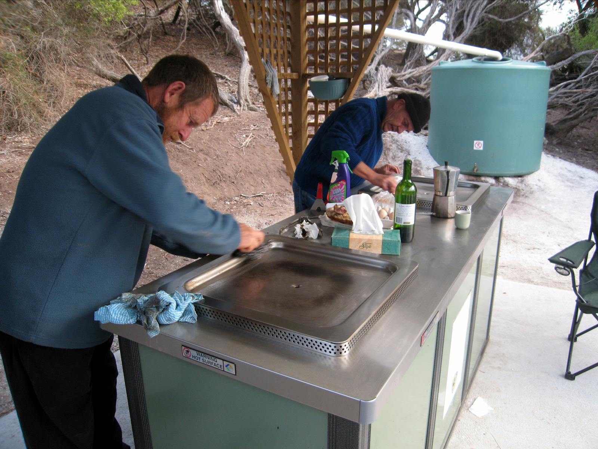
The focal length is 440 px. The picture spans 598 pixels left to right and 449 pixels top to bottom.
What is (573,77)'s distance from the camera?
9625 millimetres

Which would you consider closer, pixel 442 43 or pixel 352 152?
pixel 352 152

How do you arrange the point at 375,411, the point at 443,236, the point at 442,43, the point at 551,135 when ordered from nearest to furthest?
the point at 375,411, the point at 443,236, the point at 442,43, the point at 551,135

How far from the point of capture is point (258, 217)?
5.73m

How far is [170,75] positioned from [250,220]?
4284 mm

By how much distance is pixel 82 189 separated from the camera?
125 centimetres

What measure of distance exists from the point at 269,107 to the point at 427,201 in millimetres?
1577

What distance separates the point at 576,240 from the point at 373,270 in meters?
4.75

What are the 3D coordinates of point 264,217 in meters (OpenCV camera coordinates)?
(-0.45, -0.09, 5.76)

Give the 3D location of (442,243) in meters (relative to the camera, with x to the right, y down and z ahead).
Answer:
(0.61, 0.08, 1.89)

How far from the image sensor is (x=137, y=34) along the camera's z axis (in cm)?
918

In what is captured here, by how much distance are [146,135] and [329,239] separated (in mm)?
930

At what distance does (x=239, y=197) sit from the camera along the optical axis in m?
6.35

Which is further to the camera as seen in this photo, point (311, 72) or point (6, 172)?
point (6, 172)

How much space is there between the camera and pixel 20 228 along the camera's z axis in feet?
4.23

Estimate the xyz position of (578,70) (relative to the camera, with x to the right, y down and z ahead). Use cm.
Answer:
(610, -336, 962)

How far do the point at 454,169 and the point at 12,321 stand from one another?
186 centimetres

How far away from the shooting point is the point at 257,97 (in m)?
9.02

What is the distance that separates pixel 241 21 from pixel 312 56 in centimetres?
601

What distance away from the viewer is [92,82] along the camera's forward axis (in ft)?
23.5

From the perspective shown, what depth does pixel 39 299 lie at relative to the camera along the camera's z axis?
4.18 feet

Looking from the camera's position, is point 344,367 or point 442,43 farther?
point 442,43

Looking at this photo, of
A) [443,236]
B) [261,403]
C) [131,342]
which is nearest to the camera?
[261,403]
